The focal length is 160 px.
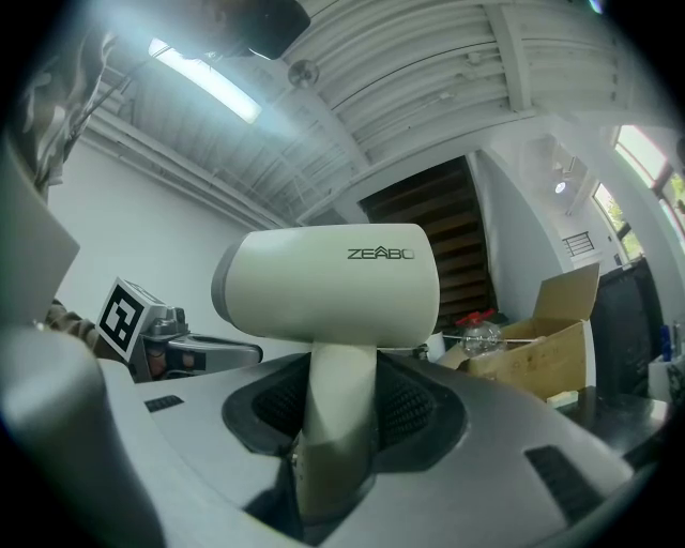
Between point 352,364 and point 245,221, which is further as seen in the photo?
point 245,221

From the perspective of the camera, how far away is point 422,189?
158.7cm

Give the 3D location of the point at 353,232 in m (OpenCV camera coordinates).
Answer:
(0.006, -0.022, 0.086)

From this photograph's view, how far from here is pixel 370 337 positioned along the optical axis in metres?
0.079

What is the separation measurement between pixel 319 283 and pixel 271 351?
239.9 centimetres

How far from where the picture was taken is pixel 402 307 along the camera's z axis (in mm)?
72

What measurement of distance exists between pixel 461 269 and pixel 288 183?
2.560 metres

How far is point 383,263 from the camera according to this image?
76 mm

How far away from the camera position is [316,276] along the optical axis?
77 mm

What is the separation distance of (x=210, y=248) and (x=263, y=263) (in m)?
2.240

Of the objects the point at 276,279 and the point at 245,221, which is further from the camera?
the point at 245,221

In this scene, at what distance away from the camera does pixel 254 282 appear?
8.2cm

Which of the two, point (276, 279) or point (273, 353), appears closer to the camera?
point (276, 279)

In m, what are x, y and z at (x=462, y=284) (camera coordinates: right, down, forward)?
(1.696, 0.153, 1.998)

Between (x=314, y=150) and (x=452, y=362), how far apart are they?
2.057 meters

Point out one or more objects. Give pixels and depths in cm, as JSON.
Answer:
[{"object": "cream hair dryer", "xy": [326, 289], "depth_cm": 7.5}]

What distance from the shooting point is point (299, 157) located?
149.3cm

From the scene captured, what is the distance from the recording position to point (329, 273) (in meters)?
0.076
